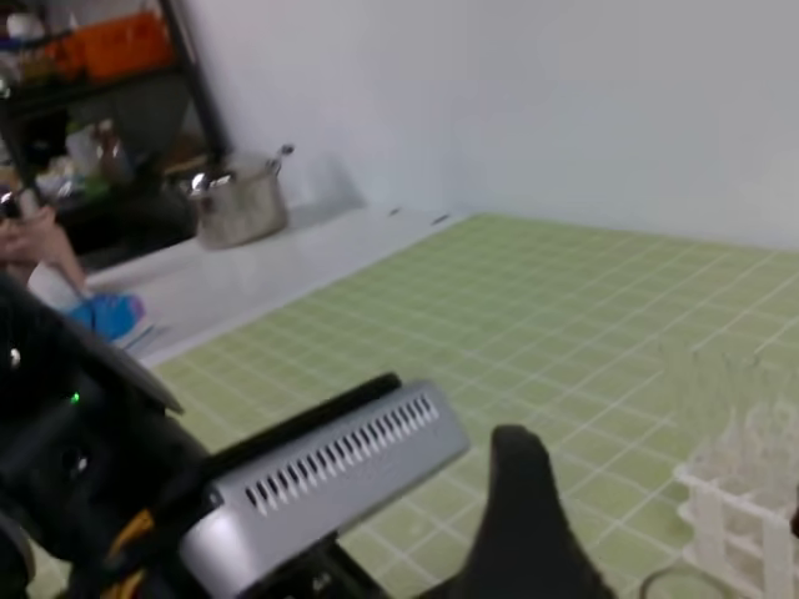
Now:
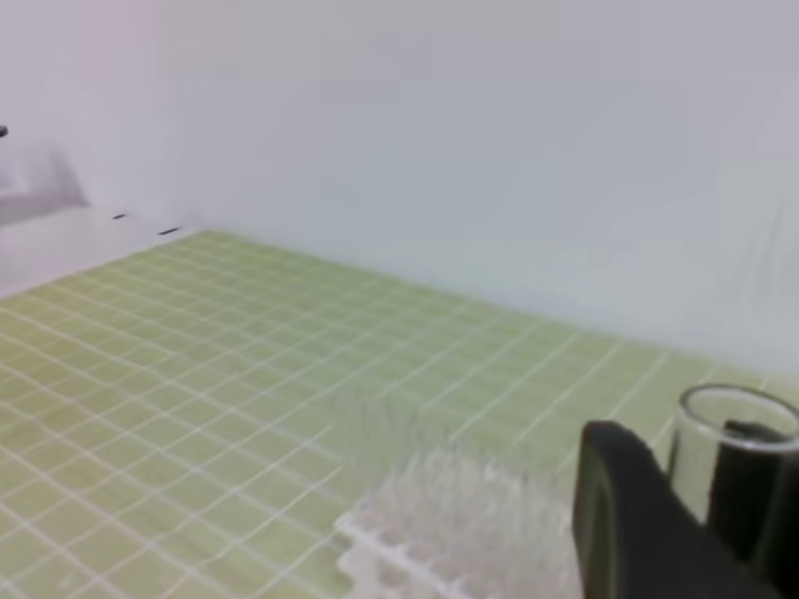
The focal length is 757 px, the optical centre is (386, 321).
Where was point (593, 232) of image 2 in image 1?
out of view
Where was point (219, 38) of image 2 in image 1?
[481, 25]
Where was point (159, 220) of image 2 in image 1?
[428, 210]
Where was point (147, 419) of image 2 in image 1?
[457, 388]
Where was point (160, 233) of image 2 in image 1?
[433, 223]
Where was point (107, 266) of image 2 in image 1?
[394, 257]
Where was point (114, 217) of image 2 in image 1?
[390, 213]
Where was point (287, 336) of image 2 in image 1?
[575, 304]
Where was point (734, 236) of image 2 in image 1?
out of view
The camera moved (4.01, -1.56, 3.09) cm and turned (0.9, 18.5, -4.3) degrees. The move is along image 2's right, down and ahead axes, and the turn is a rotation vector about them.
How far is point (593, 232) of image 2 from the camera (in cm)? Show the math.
Same point in image 1: out of view, so can't triangulate
Depth ~ 78.3 cm
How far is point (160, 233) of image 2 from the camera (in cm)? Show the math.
Same point in image 1: (433, 223)
Lens distortion: small
Corrected for the turn = (433, 223) rotated by (-0.9, -18.5, 4.3) degrees = (191, 227)
Disparity in x = 191 - 160 = 31 px
Pixels from centre = 191 - 386 = -195 px
Depth = (focal length * move right - pixels from centre * move ahead) / disparity = (757 * 4.01 - (-195) * 3.09) / 31 = (3035.57 - (-602.55)) / 31 = 3638.12 / 31 = 117.4 cm
